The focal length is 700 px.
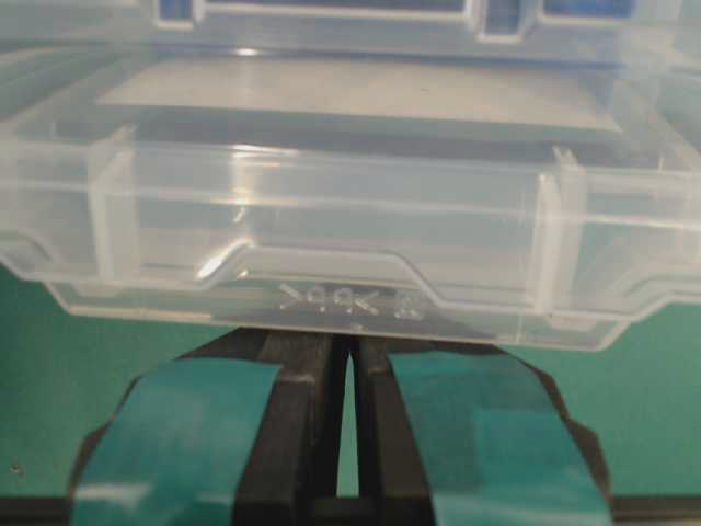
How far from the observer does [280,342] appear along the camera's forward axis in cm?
10.0

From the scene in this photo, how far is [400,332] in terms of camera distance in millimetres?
103

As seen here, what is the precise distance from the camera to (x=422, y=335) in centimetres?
10.3

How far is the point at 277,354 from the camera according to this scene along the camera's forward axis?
0.313 ft

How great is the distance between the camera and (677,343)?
28.2 centimetres

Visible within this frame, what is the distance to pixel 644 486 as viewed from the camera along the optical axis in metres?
0.306

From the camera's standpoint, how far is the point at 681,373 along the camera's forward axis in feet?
0.939

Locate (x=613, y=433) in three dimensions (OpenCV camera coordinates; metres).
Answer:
(0.119, 0.075, 0.300)

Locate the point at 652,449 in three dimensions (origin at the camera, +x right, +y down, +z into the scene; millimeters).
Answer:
(136, 83, 300)

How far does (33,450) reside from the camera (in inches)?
12.66

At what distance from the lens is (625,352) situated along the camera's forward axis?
28.6 centimetres

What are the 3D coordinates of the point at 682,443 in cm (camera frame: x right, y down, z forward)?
(14.8, 7.9, 29.8)
